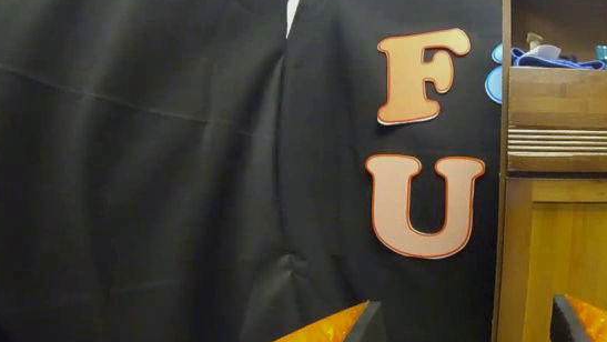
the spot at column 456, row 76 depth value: 34.2 in.
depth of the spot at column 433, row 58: 36.0 in.
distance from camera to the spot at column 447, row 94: 34.5 in.
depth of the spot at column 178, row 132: 30.8 in.
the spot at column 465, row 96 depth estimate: 33.3 in.
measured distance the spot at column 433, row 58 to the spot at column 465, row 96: 6.7 in.
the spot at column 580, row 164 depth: 12.6 in.
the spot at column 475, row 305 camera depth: 31.6 in.
